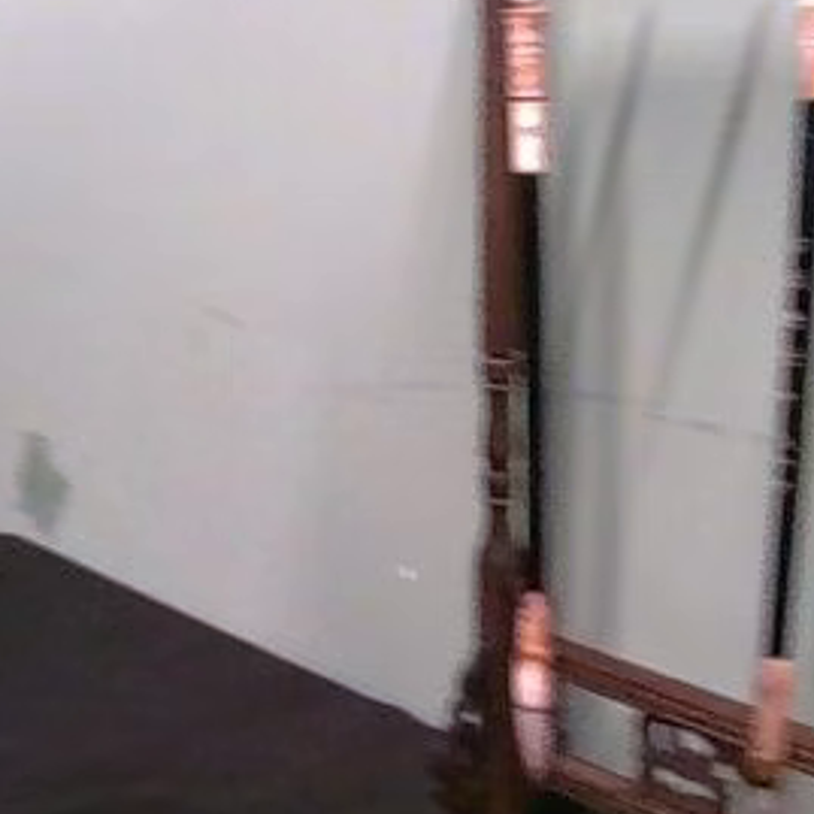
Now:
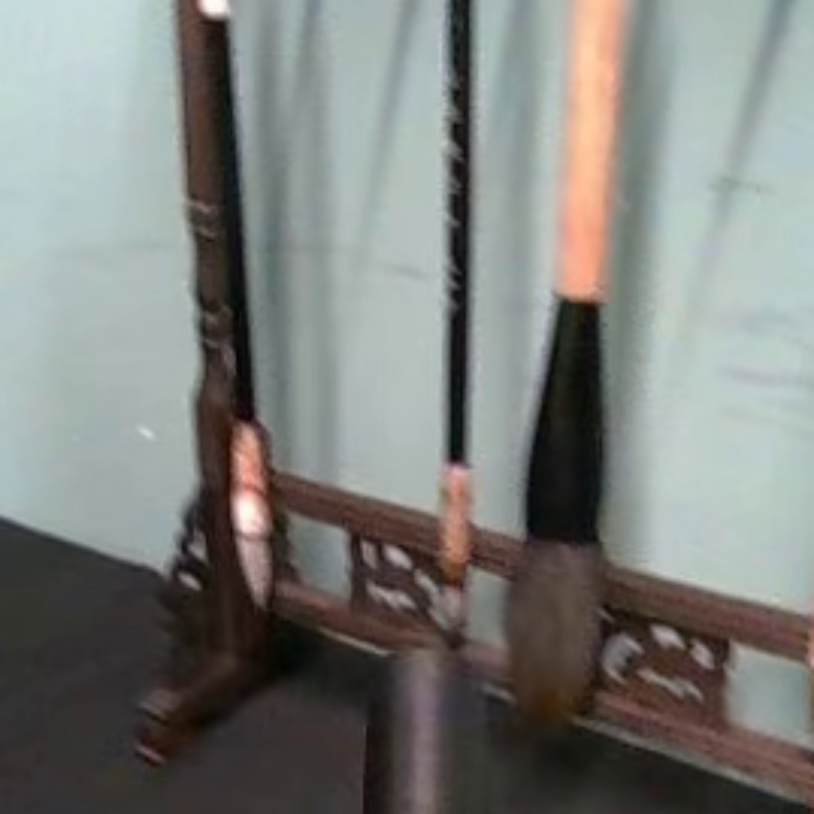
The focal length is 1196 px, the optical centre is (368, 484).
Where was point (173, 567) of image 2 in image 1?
[449, 736]
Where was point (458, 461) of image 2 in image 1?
[781, 653]
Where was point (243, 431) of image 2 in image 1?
[531, 599]
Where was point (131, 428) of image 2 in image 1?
[391, 567]
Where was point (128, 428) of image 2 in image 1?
[388, 566]
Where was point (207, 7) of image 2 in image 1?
[520, 165]
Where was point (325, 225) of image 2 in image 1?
[617, 375]
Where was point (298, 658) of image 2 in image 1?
out of view
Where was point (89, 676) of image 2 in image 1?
out of view
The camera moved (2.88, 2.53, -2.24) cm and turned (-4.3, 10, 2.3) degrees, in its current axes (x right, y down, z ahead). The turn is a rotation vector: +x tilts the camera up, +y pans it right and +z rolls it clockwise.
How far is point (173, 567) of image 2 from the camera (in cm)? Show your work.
Match in image 1: (449, 736)
Lens distortion: small
With the camera's turn undone = (449, 736) rotated by (4.3, -10, -2.3) degrees = (248, 645)
Parallax in y = 645 - 567 = 78 px
Pixels from centre = 645 - 484 = 161 px
Depth = (focal length * move down - pixels from centre * move ahead) / parallax = (1196 * 2.53 - 161 * (-2.24)) / 78 = (3025.88 - (-360.64)) / 78 = 3386.52 / 78 = 43.4 cm
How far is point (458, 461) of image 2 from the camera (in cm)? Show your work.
Match in image 1: (781, 653)
Lens distortion: small
With the camera's turn undone = (781, 653) rotated by (4.3, -10, -2.3) degrees = (561, 545)
Parallax in x = 561 - 458 = 103 px
Pixels from centre = 561 - 368 = 193 px
Depth = (focal length * move right - pixels from centre * move ahead) / parallax = (1196 * 2.88 - 193 * (-2.24)) / 103 = (3444.48 - (-432.32)) / 103 = 3876.8 / 103 = 37.6 cm
